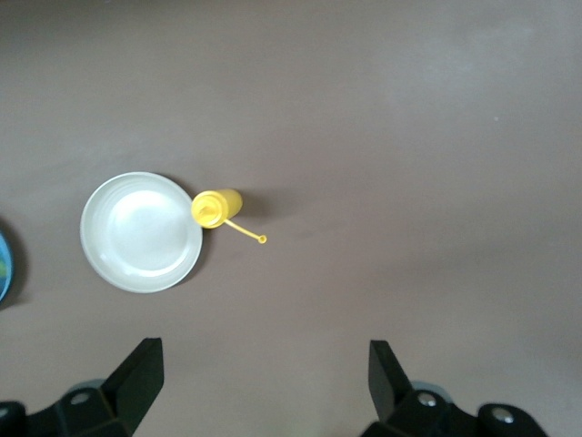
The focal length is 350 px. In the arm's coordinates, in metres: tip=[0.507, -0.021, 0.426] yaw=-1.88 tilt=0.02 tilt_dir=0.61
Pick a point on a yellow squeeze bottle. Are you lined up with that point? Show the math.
Yellow squeeze bottle: at (216, 207)
Where the gripper would land: (289, 229)
Offset right in the picture ≈ -0.089 m
Offset up in the picture ≈ 0.047 m
Picture right, in the arm's axes = (cos(yaw), sin(yaw)) = (cos(-1.88), sin(-1.88)) = (-0.304, -0.953)
Picture up, in the arm's axes = (-sin(yaw), cos(yaw)) = (0.953, -0.304)
Move = offset right * picture right + offset up * picture up = -0.089 * (-0.304, -0.953) + 0.047 * (0.953, -0.304) = (0.072, 0.071) m
Target = tip + move = (0.507, -0.021) + (0.072, 0.071) = (0.579, 0.050) m
Length of the move = sqrt(0.072^2 + 0.071^2) = 0.101 m
Lined up (within 0.02 m)? 0.101 >= 0.02, so no
